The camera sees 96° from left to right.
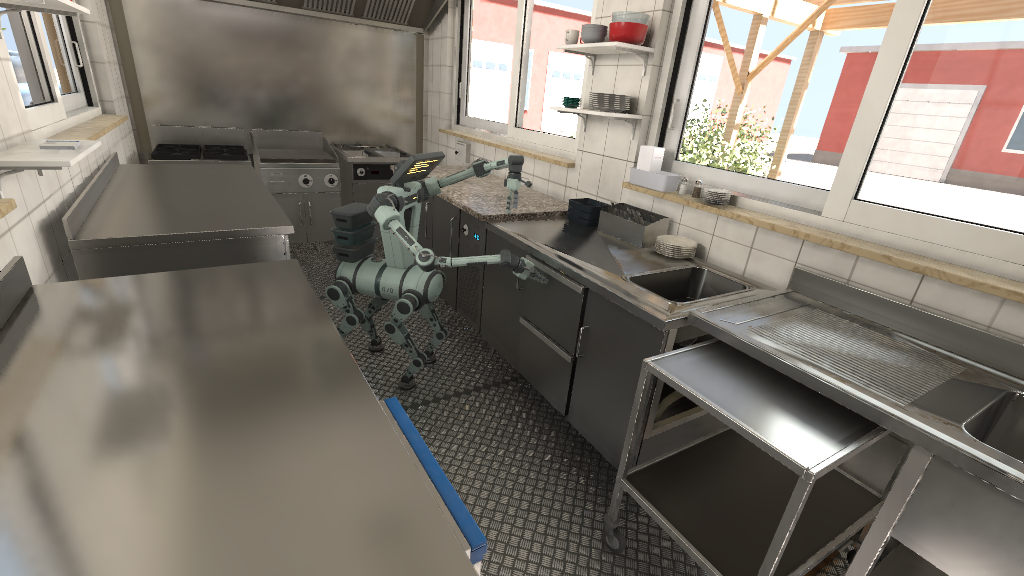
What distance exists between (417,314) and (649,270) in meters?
1.84

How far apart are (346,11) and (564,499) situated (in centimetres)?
430.8

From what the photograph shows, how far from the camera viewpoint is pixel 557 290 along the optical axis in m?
2.07

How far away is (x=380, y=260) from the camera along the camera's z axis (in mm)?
2429

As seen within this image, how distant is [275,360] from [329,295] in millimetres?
1235

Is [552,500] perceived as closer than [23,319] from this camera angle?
No

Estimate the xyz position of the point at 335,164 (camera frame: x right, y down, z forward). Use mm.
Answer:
(-1529, -1070, 3995)

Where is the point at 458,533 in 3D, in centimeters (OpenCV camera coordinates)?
(-9.3, 42.7, 80.2)

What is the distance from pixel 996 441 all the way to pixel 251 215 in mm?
2915

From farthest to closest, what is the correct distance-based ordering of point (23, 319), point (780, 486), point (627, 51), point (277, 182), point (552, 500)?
point (277, 182) > point (627, 51) > point (552, 500) > point (780, 486) > point (23, 319)

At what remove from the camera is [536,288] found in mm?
2219

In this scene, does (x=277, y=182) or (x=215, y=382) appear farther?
(x=277, y=182)

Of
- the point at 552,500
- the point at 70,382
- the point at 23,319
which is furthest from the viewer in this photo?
the point at 552,500

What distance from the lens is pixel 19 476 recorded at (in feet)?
2.54

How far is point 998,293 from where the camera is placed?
134.3 cm

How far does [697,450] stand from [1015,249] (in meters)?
1.16

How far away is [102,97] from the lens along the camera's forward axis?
10.493 ft

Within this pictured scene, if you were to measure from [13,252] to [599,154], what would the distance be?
2.59 metres

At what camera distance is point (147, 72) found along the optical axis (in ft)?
12.16

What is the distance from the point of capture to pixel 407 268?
2.37 m

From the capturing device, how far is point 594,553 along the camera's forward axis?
1680 millimetres

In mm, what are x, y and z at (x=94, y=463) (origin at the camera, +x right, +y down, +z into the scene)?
(-734, 309, 811)

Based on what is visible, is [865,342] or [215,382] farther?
[865,342]
